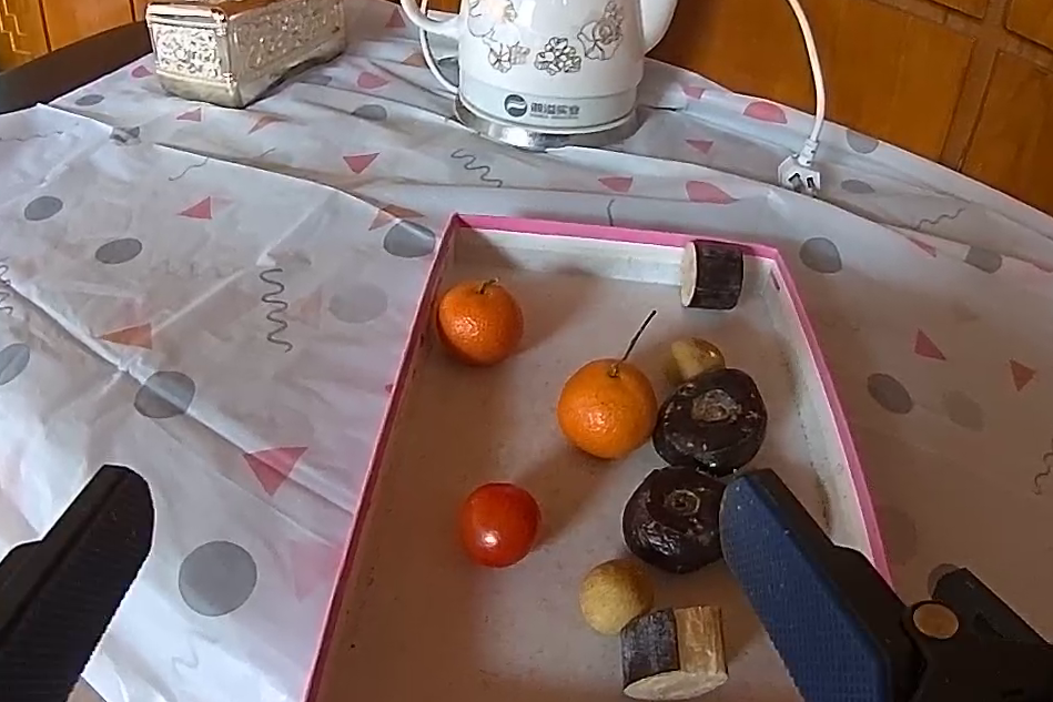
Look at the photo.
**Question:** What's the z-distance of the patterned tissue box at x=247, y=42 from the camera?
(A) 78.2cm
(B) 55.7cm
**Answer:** B

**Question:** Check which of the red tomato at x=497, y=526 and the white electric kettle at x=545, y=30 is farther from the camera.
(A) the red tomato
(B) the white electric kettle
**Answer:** B

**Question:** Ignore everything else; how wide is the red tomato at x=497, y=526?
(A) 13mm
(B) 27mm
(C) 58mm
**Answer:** B

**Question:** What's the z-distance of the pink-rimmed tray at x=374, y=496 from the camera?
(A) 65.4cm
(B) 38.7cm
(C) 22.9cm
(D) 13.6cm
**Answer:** C

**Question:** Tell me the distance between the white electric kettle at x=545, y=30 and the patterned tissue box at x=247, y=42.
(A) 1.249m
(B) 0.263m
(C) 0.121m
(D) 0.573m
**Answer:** B

